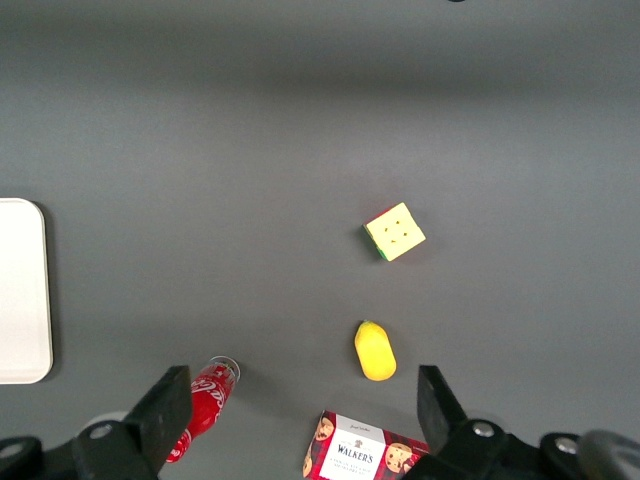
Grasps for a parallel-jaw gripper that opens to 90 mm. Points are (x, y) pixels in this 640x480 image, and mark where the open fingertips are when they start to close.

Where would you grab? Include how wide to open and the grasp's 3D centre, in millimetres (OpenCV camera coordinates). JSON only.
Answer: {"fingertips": [[366, 247], [415, 216]], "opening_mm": 78, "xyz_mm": [90, -12, 524]}

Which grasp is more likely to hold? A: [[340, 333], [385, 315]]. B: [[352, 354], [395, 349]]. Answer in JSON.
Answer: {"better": "B", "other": "slips"}

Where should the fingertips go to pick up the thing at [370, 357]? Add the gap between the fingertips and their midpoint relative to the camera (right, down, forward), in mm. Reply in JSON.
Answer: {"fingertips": [[350, 354], [394, 340]], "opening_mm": 66, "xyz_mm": [68, 152, 546]}

